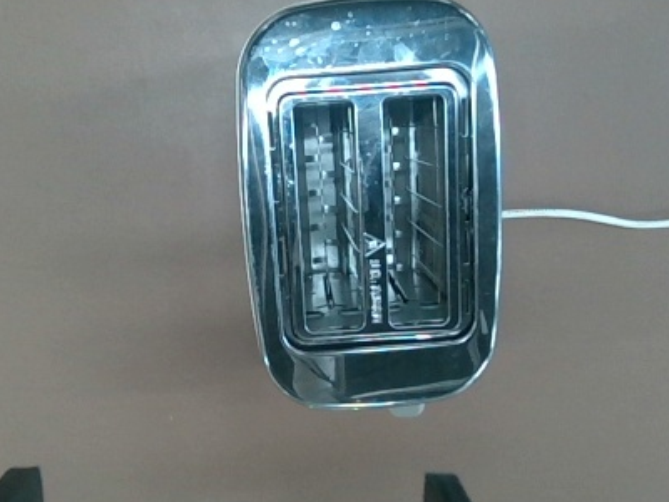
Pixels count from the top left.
From the viewpoint of this photo, point column 571, row 375 is 613 mm away.
In camera coordinates, point column 437, row 417 has a depth of 613 mm.
In the real scene, point column 423, row 51 and point column 571, row 375 are separated by 373 mm, point to point.
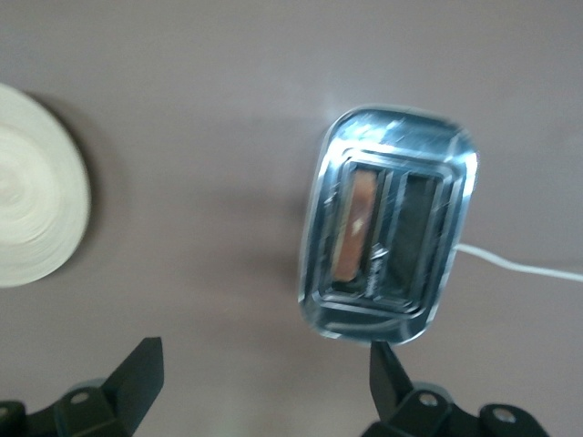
From the viewpoint of this photo, point column 361, row 263 is 373 mm away.
In camera coordinates, point column 558, row 169 has a depth of 516 mm.
In the real scene, point column 176, row 207 and point column 66, row 331 are separated by 301 mm, point to point.
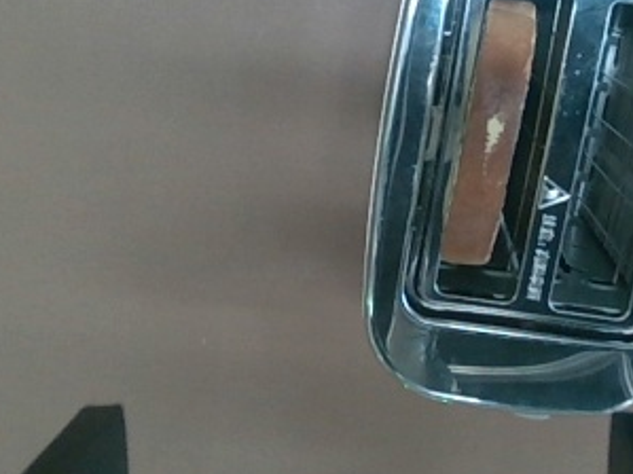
From the viewpoint of this photo, point column 89, row 147 is 548 mm away.
In camera coordinates, point column 32, row 24 has a depth of 524 mm.
In the real scene, point column 20, row 214 and point column 458, row 193 are separated by 343 mm, point to point.
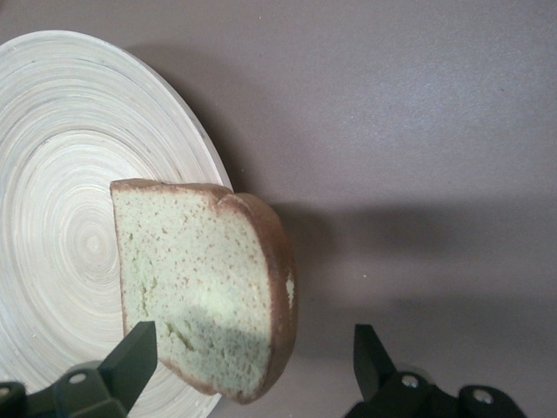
From the viewpoint of this photo, point column 164, row 128 is 198 mm away.
In camera coordinates, point column 204, row 201 has a depth of 161 mm.
In the real scene, point column 204, row 201 and point column 288, row 50 are separated by 105 mm, point to point.
